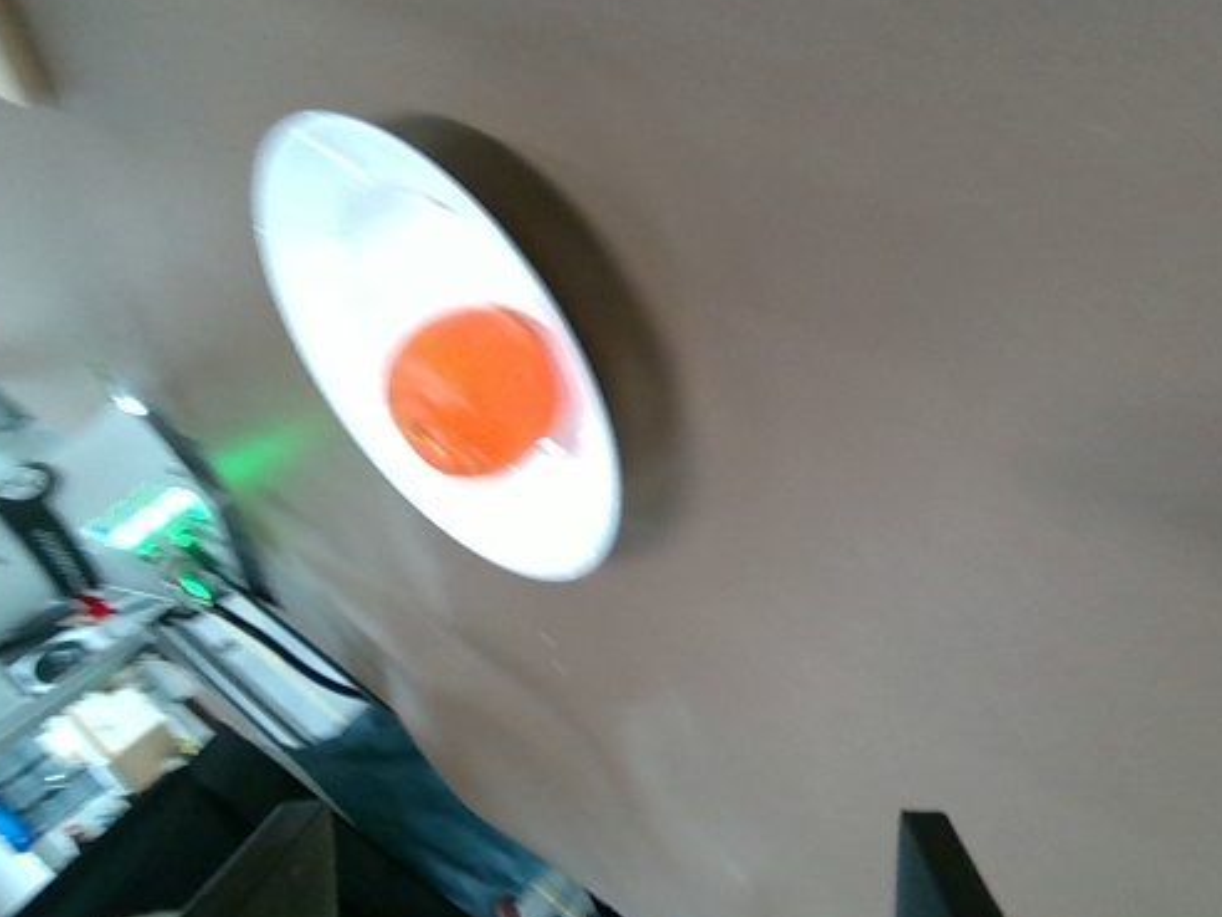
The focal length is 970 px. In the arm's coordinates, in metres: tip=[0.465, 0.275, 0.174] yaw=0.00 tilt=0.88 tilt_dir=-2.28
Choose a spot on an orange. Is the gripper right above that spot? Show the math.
Orange: at (475, 391)
Where the gripper would land: (1028, 358)
Gap right in the picture ≈ -0.193 m
Gap up in the picture ≈ -0.075 m
Picture right, in the arm's axes = (cos(yaw), sin(yaw)) = (cos(0.00), sin(0.00)) = (1.000, 0.000)
Picture up, in the arm's axes = (-sin(yaw), cos(yaw)) = (0.000, 1.000)
Move = gap right · picture right + gap up · picture up = -0.193 · (1.000, 0.000) + (-0.075) · (0.000, 1.000) = (-0.193, -0.075) m
Goal = tip + move = (0.465, 0.275) + (-0.193, -0.075) = (0.272, 0.200) m
Distance to move = √((-0.193)² + (-0.075)²) = 0.207 m
Lined up (within 0.02 m)? 0.207 ≥ 0.02, so no
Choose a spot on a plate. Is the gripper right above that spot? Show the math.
Plate: at (361, 229)
Where the gripper would land: (1028, 358)
Gap right in the picture ≈ -0.292 m
Gap up in the picture ≈ -0.050 m, ignoring height (the point only appears above the landing spot because of the viewpoint)
Picture right, in the arm's axes = (cos(yaw), sin(yaw)) = (cos(0.00), sin(0.00)) = (1.000, 0.000)
Picture up, in the arm's axes = (-sin(yaw), cos(yaw)) = (0.000, 1.000)
Move = gap right · picture right + gap up · picture up = -0.292 · (1.000, 0.000) + (-0.050) · (0.000, 1.000) = (-0.292, -0.050) m
Goal = tip + move = (0.465, 0.275) + (-0.292, -0.050) = (0.173, 0.225) m
Distance to move = √((-0.292)² + (-0.050)²) = 0.296 m
Lined up (within 0.02 m)? 0.296 ≥ 0.02, so no
